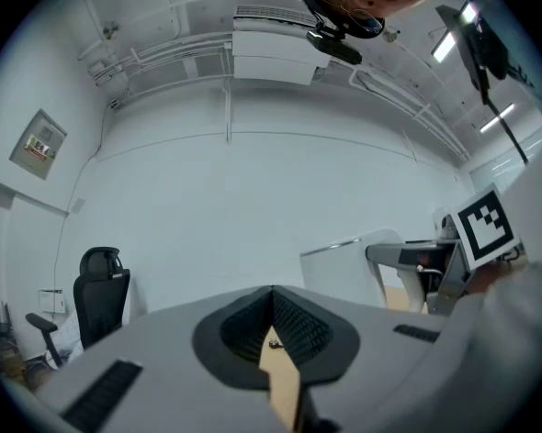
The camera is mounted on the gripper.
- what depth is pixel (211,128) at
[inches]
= 39.7
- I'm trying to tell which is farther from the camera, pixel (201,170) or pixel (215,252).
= pixel (201,170)
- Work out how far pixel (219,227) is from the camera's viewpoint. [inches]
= 32.4
